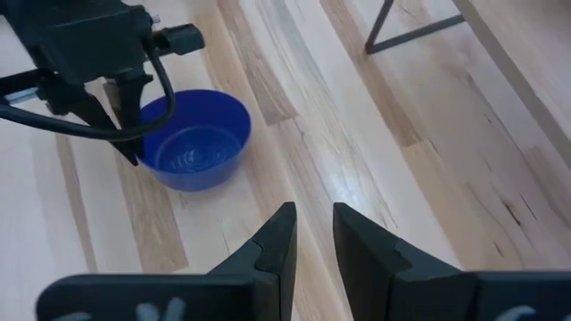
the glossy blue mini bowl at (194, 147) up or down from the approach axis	Down
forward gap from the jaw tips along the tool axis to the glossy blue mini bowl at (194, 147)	21.4 cm
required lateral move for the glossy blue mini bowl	Left
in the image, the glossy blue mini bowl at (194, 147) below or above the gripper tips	Above
